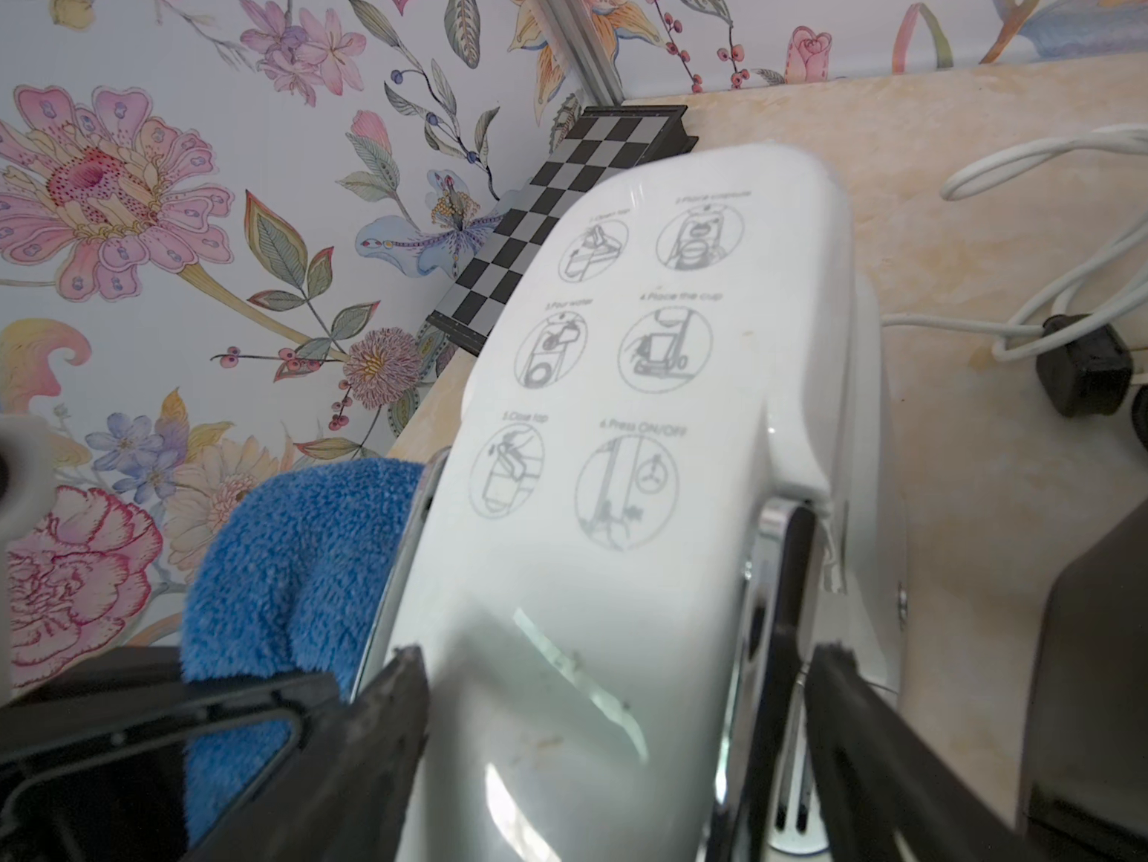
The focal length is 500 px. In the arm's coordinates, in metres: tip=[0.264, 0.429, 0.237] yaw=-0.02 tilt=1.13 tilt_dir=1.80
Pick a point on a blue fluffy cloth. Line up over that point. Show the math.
Blue fluffy cloth: pixel (284, 600)
Going straight down, the gripper lands at: (620, 682)
Offset right in the image ≈ -0.075 m
Offset up in the image ≈ 0.016 m
Image right, in the arm's axes = (cos(yaw), sin(yaw)) = (cos(-0.02), sin(-0.02)) = (1.000, -0.020)
Image up, in the arm's axes = (-sin(yaw), cos(yaw)) = (0.020, 1.000)
Move = offset right × image right + offset up × image up = -0.075 × (1.000, -0.020) + 0.016 × (0.020, 1.000) = (-0.075, 0.018) m
New position = tip + move = (0.264, 0.429) + (-0.075, 0.018) = (0.189, 0.447) m
Length of the move = √((-0.075)² + 0.018²) = 0.077 m
Lined up to begin with (within 0.02 m)? 0.077 ≥ 0.02, so no
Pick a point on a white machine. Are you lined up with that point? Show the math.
White machine: pixel (660, 532)
Going straight down, the gripper lands at: (620, 682)
Offset right in the image ≈ 0.015 m
Offset up in the image ≈ 0.020 m
Image right, in the arm's axes = (cos(yaw), sin(yaw)) = (cos(-0.02), sin(-0.02)) = (1.000, -0.020)
Image up, in the arm's axes = (-sin(yaw), cos(yaw)) = (0.020, 1.000)
Move = offset right × image right + offset up × image up = 0.015 × (1.000, -0.020) + 0.020 × (0.020, 1.000) = (0.015, 0.020) m
New position = tip + move = (0.264, 0.429) + (0.015, 0.020) = (0.279, 0.449) m
Length of the move = √(0.015² + 0.020²) = 0.025 m
Lined up (within 0.02 m)? 0.025 ≥ 0.02, so no
